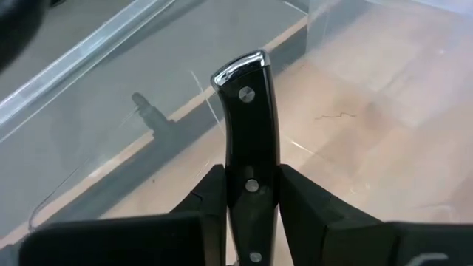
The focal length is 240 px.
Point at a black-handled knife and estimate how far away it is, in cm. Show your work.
Location: (242, 80)
Endpoints: (226, 162), (279, 155)
Span in pixels = √((279 − 226)² + (162 − 155)²) = 53 px
Real span ≈ 2.2 cm
Depth = focal length × real span ÷ span in pixels = 240 × 2.2 ÷ 53 = 10.0 cm
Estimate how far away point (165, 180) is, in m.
0.239
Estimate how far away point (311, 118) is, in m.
0.252
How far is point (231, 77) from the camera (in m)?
0.092
